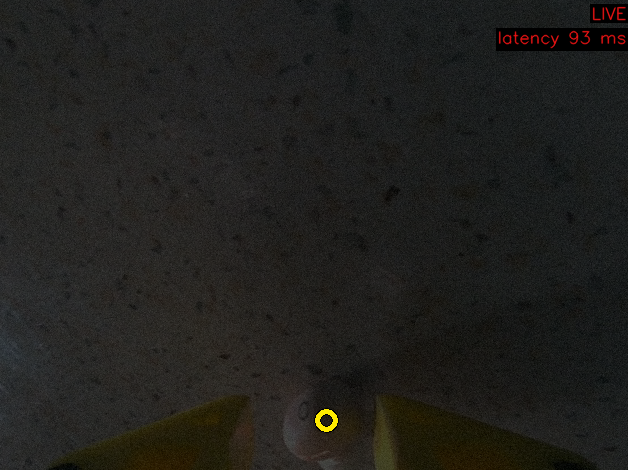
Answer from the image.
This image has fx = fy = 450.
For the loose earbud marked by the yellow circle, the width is 1.9 cm.
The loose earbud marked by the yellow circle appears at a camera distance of 9.7 cm.
